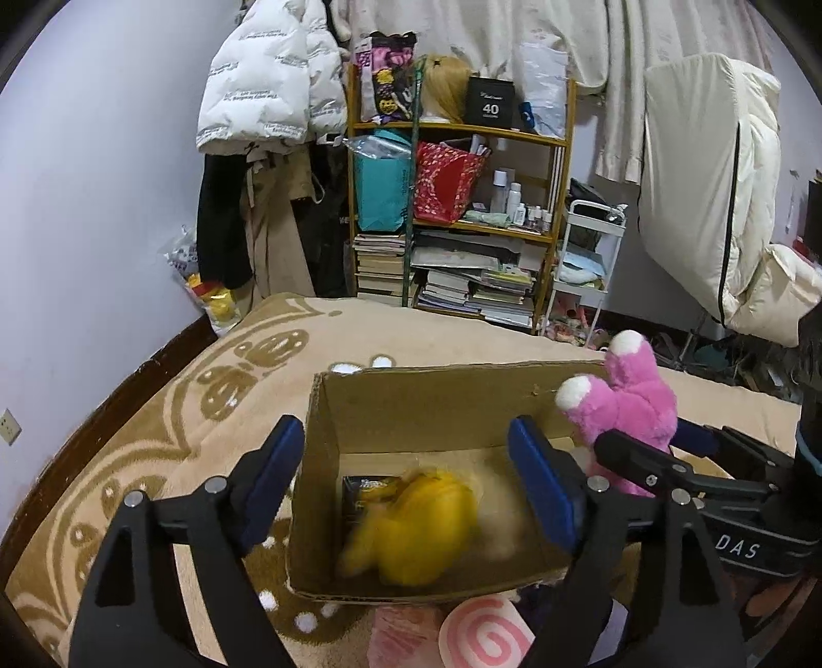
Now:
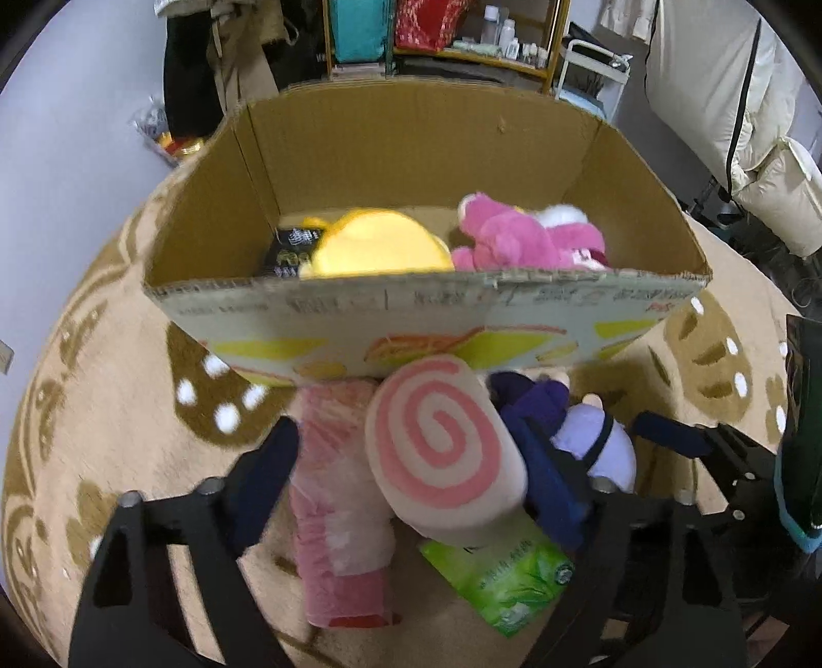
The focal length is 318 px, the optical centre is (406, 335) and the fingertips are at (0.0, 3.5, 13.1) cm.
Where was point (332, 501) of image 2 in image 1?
out of view
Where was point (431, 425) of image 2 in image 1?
[486, 641]
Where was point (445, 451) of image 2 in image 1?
[496, 656]
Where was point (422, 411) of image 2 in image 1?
[480, 633]
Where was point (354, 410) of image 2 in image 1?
[422, 626]
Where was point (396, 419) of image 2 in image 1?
[462, 638]
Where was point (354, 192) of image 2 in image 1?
[405, 441]
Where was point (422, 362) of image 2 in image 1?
[476, 600]
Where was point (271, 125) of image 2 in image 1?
[340, 396]
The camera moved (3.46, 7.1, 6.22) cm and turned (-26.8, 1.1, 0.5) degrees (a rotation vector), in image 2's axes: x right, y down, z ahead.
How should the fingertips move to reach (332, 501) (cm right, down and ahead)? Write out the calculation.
Same point in image 1: out of view, so can't triangulate
Estimated depth ≈ 13.2 cm
Right of the camera ≈ -3.5 cm
Down from the camera ≈ 7.8 cm
From the fingertips = (right, down, depth) − fingertips = (-3.5, 7.8, 13.2) − (0.0, 3.5, 13.1) = (-3.5, 4.3, 0.1) cm
Would the fingertips close on that exact spot? no
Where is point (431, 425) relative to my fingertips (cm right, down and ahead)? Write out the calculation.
Same point in image 1: (486, 641)
Lens distortion: too large to triangulate
Estimated depth ≈ 11.6 cm
Right of the camera = (x − centre x) × depth ÷ focal length = (431 − 406) × 11.6 ÷ 318 = 0.9 cm
Down from the camera = (y − centre y) × depth ÷ focal length = (425 − 335) × 11.6 ÷ 318 = 3.3 cm
From the fingertips = (right, down, depth) − fingertips = (0.9, 3.3, 11.6) − (0.0, 3.5, 13.1) = (0.9, -0.2, -1.5) cm
Would the fingertips close on that exact spot? yes
